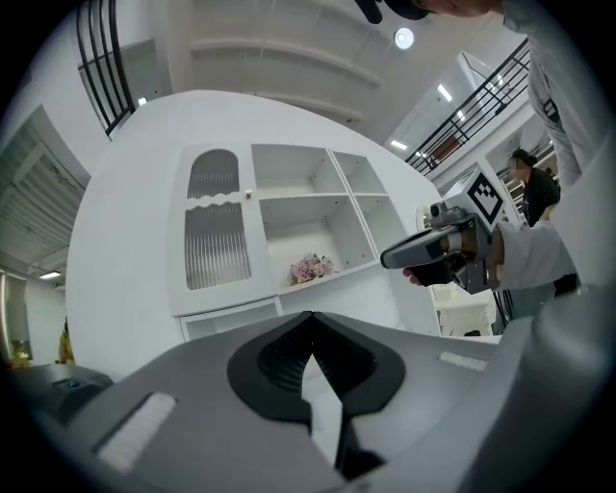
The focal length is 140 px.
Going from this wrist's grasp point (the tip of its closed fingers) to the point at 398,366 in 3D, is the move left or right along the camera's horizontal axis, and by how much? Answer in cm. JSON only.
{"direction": "right", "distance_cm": 2.7}

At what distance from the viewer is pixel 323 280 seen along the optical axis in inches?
18.08

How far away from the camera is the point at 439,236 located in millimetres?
140

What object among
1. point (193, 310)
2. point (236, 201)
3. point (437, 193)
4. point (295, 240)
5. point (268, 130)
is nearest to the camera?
point (193, 310)

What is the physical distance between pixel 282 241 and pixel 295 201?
0.727 feet

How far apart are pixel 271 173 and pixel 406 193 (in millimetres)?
1324

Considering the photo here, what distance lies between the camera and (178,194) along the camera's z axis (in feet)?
1.21

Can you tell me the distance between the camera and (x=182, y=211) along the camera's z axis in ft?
1.18

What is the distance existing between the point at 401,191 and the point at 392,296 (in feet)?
3.43

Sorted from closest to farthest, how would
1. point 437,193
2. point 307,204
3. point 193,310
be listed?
point 193,310
point 307,204
point 437,193

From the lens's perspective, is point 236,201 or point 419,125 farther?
point 419,125

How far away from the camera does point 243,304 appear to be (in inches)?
13.86

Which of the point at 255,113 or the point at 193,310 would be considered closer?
the point at 193,310

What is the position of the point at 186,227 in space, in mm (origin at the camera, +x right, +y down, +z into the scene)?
(-367, -48, 353)

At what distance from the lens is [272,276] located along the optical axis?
390 mm

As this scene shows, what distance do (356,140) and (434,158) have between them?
11.370 feet

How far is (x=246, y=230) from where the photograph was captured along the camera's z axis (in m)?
0.41

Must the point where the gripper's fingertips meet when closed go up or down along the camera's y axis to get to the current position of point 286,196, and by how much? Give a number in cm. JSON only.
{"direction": "up", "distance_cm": 22.5}

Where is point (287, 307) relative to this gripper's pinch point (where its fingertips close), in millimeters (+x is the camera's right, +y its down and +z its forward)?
(-108, 229, 497)

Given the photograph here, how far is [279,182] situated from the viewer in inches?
31.77

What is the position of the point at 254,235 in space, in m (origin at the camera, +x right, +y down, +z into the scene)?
(-0.163, -0.025, 0.411)

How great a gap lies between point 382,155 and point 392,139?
4.28 meters

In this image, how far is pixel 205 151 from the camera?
452mm

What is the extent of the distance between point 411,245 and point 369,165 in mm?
833

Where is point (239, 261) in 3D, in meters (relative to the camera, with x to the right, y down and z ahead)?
(-0.196, 0.049, 0.379)

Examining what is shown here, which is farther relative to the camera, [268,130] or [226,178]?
[268,130]

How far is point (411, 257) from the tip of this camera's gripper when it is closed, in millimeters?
137
